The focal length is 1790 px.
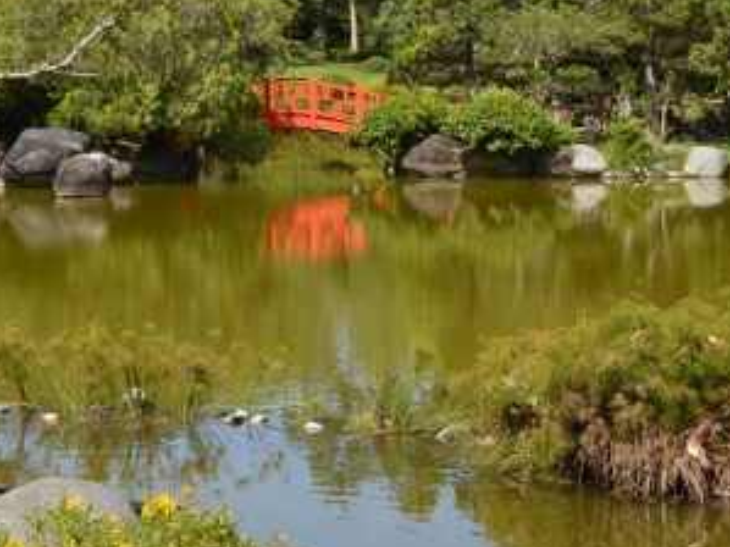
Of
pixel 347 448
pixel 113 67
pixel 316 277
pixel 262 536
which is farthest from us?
pixel 113 67

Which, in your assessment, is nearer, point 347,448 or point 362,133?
point 347,448

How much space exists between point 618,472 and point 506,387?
100cm

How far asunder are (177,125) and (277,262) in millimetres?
11884

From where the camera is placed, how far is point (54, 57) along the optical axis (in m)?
32.1

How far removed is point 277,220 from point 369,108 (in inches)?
336

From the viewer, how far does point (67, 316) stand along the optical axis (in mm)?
17563

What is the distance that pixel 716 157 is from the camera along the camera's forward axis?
33.1 m

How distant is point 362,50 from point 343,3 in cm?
196

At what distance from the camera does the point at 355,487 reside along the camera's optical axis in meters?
11.2

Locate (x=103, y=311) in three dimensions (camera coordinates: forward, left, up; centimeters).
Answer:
(1781, 254, -36)

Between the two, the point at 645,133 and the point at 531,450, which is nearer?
the point at 531,450

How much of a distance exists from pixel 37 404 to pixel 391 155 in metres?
21.7

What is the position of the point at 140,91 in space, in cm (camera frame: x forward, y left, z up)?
(3244, 400, 327)

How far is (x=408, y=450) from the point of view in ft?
39.4

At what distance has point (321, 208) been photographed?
28.6 metres

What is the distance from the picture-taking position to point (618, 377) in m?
10.7

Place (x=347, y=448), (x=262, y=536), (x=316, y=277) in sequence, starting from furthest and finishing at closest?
1. (x=316, y=277)
2. (x=347, y=448)
3. (x=262, y=536)

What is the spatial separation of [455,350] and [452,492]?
4.28m

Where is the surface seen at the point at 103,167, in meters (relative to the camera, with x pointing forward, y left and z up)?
(31.55, 4.51, 1.85)

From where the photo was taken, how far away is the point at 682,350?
10.6m

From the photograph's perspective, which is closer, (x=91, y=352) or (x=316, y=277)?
(x=91, y=352)

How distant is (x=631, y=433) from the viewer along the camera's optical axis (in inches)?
426
